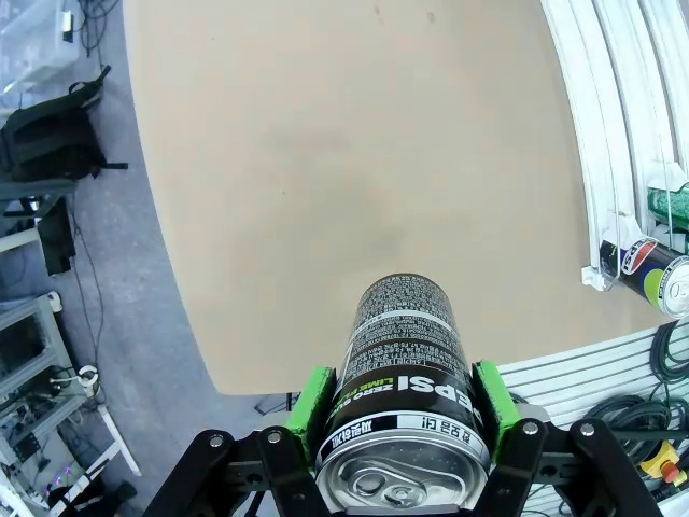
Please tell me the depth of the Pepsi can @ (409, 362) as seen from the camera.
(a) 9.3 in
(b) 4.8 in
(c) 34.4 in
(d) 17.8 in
b
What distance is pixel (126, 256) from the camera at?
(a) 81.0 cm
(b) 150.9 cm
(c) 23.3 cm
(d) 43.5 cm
b
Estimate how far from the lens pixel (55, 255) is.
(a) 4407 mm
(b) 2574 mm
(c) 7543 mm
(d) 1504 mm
d
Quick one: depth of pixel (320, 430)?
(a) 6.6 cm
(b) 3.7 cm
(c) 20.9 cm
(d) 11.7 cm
d
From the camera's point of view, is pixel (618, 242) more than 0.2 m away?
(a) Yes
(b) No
a
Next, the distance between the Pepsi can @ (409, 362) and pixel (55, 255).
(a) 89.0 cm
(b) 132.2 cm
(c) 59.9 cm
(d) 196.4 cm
d
